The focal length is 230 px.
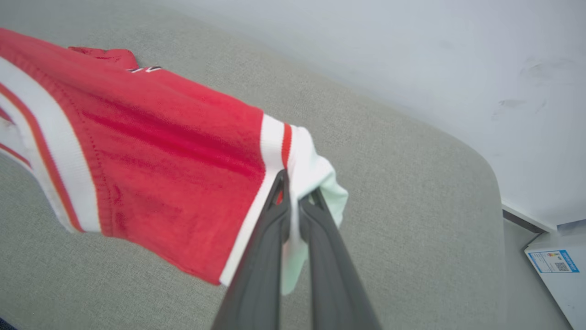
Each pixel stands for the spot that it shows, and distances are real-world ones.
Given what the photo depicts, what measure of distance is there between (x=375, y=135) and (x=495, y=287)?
0.913ft

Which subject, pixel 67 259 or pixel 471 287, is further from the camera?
pixel 471 287

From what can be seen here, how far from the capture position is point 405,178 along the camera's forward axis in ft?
1.146

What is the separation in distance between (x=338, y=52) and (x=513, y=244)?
2.943 ft

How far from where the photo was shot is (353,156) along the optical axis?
1.133 feet

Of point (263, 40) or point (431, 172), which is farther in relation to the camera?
point (263, 40)

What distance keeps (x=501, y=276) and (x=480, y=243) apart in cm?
5.1

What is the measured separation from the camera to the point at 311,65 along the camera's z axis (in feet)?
2.005

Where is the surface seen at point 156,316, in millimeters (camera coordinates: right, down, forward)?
(-140, 160, 224)

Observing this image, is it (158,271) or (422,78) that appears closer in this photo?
(158,271)

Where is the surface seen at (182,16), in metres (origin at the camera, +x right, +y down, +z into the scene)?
(-0.215, -0.287, 0.432)

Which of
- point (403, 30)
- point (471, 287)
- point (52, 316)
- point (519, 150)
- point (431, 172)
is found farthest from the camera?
point (519, 150)

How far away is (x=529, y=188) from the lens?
2.149 ft

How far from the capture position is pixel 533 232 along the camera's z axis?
79.5cm

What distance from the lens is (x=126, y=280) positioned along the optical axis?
0.230m

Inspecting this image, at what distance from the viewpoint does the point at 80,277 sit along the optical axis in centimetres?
22.5

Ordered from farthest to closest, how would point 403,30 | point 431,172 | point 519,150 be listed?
1. point 519,150
2. point 403,30
3. point 431,172

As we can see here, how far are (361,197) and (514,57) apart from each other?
448 mm

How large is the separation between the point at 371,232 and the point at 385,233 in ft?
0.068

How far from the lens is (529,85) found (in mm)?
453

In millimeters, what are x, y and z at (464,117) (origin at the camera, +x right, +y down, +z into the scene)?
(441, -116, 562)

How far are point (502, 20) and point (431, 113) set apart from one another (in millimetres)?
240

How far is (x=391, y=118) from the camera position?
41.6 centimetres
